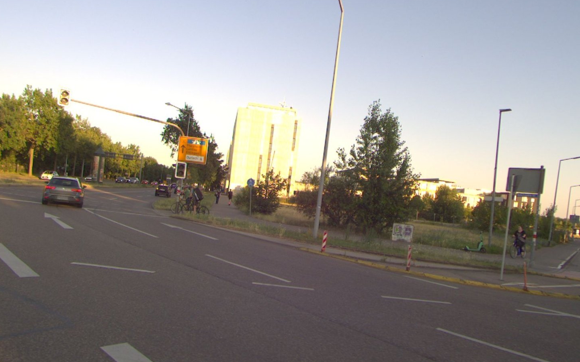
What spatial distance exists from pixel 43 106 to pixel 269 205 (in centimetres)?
5152

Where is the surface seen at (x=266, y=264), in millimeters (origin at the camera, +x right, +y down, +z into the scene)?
(-572, 1969, 9607)

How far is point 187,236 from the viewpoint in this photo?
13388 mm

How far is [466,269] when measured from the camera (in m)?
13.7

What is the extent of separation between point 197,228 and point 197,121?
34419 mm

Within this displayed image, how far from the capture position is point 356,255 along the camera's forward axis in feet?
45.8

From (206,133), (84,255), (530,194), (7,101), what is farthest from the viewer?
(7,101)

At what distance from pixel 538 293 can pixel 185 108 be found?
43949 millimetres

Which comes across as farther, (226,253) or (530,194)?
(530,194)

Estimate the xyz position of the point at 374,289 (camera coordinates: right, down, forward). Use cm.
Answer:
(174, 217, 807)

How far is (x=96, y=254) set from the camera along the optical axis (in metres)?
8.06

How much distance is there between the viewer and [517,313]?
759cm

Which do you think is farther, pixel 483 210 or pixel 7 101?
pixel 7 101

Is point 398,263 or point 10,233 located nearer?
point 10,233

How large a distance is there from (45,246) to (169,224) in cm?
885

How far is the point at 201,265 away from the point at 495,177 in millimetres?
20972

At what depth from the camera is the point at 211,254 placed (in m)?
10.1

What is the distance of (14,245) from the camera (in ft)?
25.9

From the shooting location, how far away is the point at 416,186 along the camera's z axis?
78.1ft

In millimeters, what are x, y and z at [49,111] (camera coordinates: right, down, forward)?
(-36811, -10233, 61447)

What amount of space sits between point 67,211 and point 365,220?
622 inches

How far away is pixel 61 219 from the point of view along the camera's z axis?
13.8m

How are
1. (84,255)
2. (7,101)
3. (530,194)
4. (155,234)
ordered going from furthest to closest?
(7,101)
(530,194)
(155,234)
(84,255)
